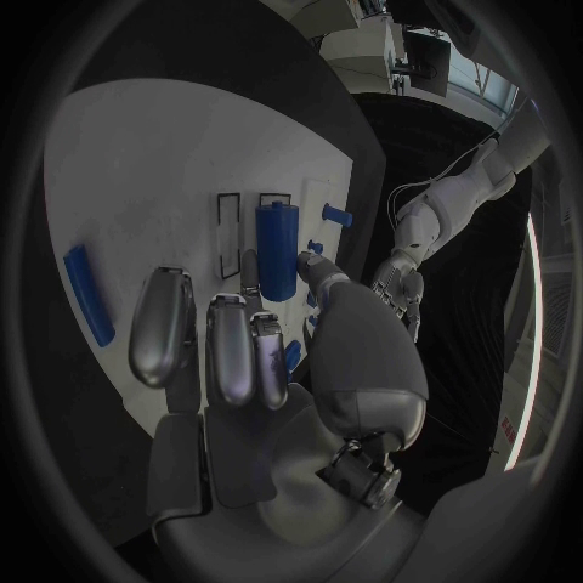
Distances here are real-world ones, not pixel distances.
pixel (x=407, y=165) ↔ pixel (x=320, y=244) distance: 119.1 cm
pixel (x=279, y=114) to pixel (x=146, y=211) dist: 13.7 cm
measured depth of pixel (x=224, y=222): 11.6 cm
